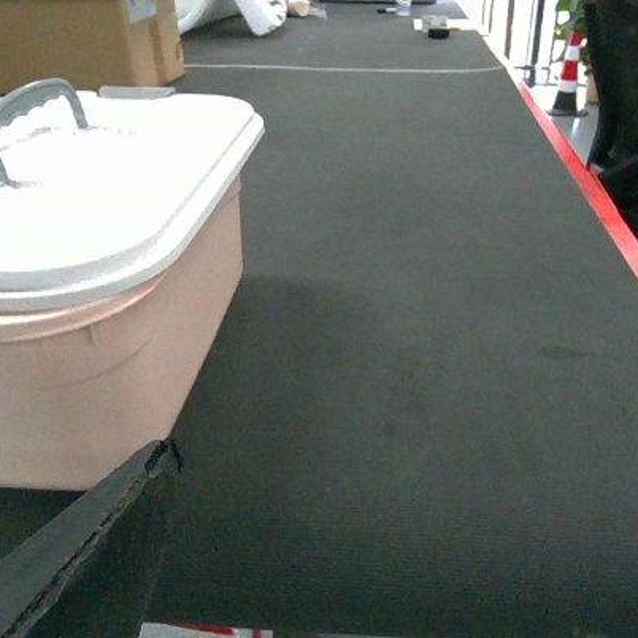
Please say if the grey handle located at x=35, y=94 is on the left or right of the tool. Left
